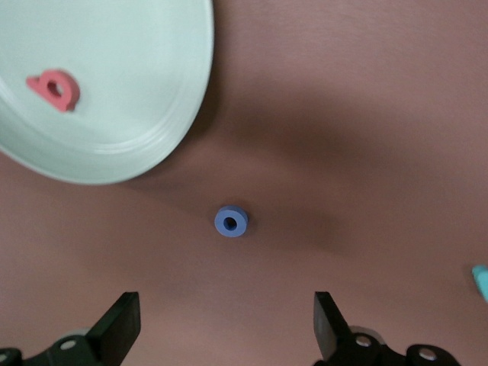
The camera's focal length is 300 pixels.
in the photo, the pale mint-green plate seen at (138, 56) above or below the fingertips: Above.
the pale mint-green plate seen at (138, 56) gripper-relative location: Left 6 cm / up 14 cm / forward 3 cm.
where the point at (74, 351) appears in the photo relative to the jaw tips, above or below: Below.
